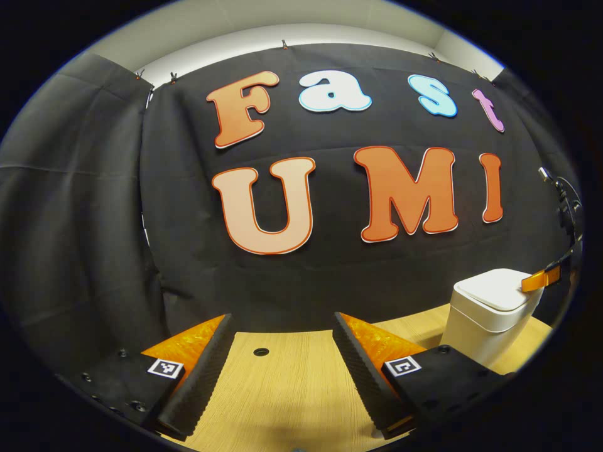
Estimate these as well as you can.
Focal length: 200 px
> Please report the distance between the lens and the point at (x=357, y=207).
Depth: 55cm.
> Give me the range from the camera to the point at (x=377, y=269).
I'd estimate 58cm.
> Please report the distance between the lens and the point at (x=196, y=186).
It's about 62cm away.
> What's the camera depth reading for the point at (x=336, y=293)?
Maybe 61cm.
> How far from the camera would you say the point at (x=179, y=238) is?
Maybe 60cm.
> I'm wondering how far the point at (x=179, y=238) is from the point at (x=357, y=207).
That's roughly 59cm.
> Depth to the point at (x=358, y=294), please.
About 61cm from the camera.
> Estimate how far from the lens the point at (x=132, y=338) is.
Somewhere near 37cm.
